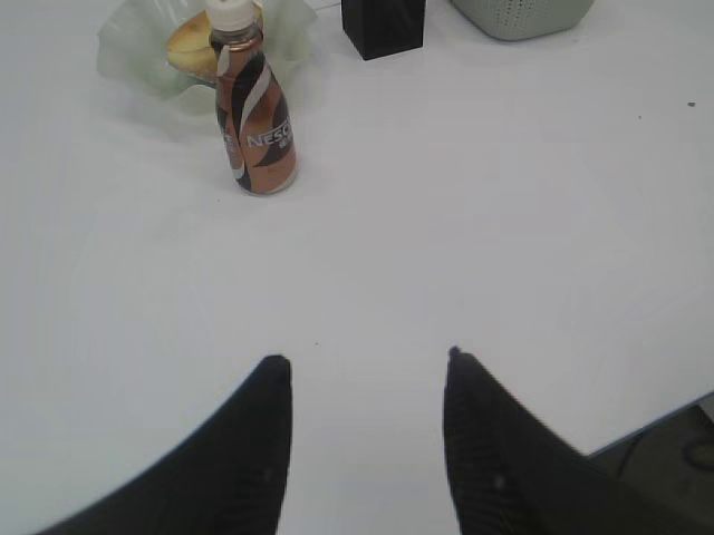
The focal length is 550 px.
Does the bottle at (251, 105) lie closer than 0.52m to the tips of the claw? yes
